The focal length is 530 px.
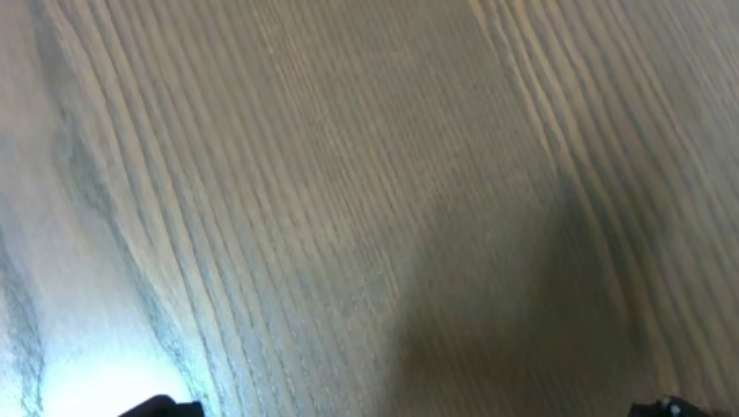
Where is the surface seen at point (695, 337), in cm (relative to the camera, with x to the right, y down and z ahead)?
(16.0, 6.3, 24.1)

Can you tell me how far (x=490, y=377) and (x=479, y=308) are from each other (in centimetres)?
3.1

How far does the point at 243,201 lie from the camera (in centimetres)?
24.0

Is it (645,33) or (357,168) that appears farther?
(645,33)

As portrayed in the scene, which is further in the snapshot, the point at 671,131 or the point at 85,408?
the point at 671,131

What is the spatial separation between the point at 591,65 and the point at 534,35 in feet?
0.11

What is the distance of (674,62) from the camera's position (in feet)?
0.91

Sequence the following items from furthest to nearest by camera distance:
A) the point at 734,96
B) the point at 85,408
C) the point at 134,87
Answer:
1. the point at 734,96
2. the point at 134,87
3. the point at 85,408

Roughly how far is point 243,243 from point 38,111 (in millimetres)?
104

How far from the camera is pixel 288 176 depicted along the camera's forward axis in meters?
0.24

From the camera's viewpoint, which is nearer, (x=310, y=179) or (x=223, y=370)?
(x=223, y=370)

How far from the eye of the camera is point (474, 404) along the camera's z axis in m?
0.23

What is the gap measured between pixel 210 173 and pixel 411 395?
0.430 feet

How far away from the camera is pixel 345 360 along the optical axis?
22.7 centimetres

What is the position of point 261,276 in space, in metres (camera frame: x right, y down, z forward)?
(-0.046, 0.030, 0.233)

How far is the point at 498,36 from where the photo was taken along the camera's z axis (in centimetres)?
27.2

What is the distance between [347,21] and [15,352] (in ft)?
0.66

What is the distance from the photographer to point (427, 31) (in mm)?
269

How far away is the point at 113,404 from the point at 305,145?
0.13m

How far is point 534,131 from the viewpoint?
260 mm

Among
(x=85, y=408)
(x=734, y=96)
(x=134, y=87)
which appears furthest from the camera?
(x=734, y=96)

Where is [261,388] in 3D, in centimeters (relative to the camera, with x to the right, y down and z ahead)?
(-4.5, 7.5, 22.1)

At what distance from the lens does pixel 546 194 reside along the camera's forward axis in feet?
0.83
